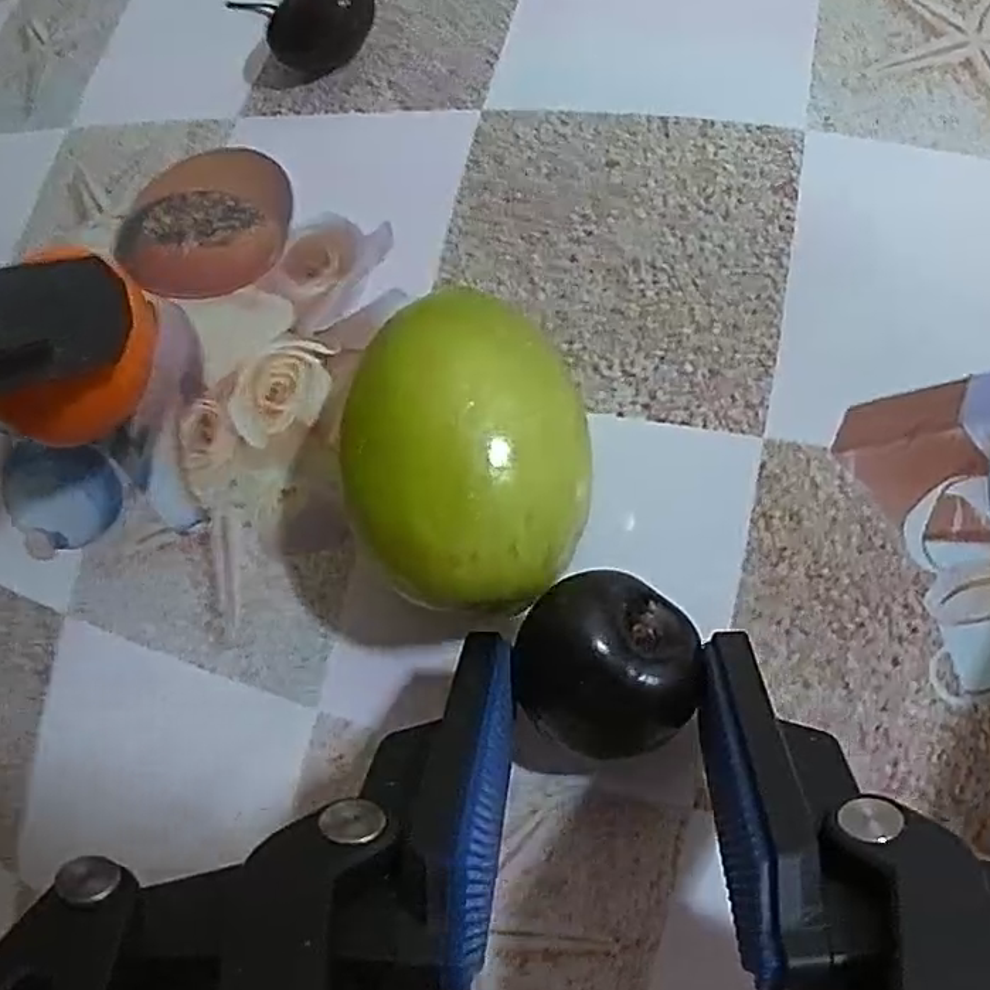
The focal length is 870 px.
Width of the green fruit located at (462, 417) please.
About 3.6cm across.
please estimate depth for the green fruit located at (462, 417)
I'd estimate 11.5cm.
